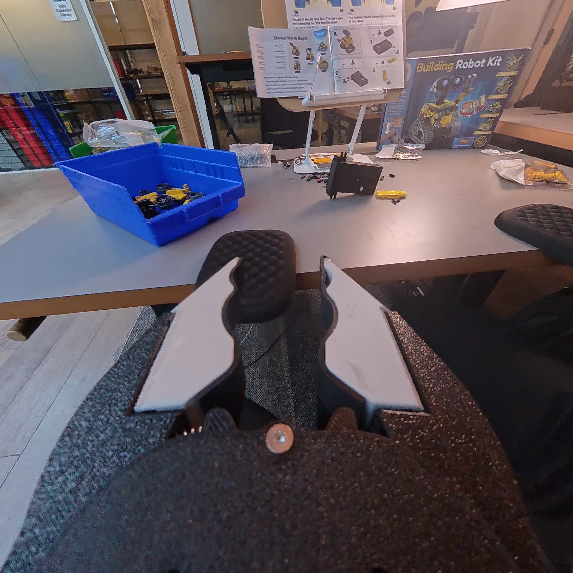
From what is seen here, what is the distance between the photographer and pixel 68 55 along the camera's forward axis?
117.56 inches

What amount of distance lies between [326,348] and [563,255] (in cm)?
42.9

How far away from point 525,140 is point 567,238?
1.960 feet

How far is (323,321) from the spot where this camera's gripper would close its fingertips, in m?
0.056

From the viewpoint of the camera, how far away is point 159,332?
0.279 ft

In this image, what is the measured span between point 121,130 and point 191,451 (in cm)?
92.7

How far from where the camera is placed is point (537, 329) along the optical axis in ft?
1.672

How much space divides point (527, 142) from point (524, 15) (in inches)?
49.59

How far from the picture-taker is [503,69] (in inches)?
24.59

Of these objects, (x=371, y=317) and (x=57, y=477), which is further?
(x=371, y=317)

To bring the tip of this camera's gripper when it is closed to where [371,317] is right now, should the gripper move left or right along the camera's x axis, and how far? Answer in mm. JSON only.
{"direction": "right", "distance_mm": 33}

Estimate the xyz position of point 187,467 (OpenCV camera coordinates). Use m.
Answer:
(-0.020, 0.036, 0.048)

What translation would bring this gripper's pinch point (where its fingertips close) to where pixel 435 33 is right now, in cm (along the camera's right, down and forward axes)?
(45.9, -76.6, 58.8)

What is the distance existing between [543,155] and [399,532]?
99.1 centimetres

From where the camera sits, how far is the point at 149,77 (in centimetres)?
471.2

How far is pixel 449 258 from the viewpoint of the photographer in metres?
0.336

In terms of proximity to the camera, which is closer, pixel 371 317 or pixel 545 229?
pixel 371 317

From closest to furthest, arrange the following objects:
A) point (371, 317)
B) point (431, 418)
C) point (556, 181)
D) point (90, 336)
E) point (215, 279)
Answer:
point (431, 418), point (371, 317), point (215, 279), point (556, 181), point (90, 336)

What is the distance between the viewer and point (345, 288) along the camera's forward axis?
10.8cm

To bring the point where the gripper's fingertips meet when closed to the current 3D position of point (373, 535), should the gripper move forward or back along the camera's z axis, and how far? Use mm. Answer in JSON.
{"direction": "back", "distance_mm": 113}

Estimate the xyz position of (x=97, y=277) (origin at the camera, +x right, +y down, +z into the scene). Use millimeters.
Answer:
(-272, -14, 347)

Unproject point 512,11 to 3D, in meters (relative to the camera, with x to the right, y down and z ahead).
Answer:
(1.167, -1.422, 1.243)

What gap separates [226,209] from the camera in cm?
47.7

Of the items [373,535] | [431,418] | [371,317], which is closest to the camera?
[373,535]

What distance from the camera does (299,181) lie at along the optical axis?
0.622 metres

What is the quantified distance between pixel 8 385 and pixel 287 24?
154.5 cm

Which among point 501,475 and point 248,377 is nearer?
point 501,475
